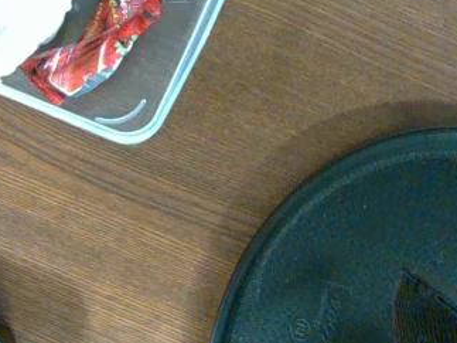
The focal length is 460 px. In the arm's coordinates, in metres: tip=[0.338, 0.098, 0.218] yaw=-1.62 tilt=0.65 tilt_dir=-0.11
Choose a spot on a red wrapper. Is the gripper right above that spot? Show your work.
Red wrapper: pixel (67, 70)
Where the gripper would land: (156, 246)
Error right in the image ≈ -0.061 m
Error up in the image ≈ 0.112 m
Image right, in the arm's axes = (cos(yaw), sin(yaw)) = (cos(-1.62), sin(-1.62)) = (-0.049, -0.999)
Image up, in the arm's axes = (-sin(yaw), cos(yaw)) = (0.999, -0.049)
Move = error right * image right + error up * image up = -0.061 * (-0.049, -0.999) + 0.112 * (0.999, -0.049) = (0.115, 0.055) m
New position = tip + move = (0.338, 0.098) + (0.115, 0.055) = (0.453, 0.153) m
Length of the move = sqrt(0.115^2 + 0.055^2) = 0.127 m
Lined up (within 0.02 m)? 0.127 >= 0.02, so no
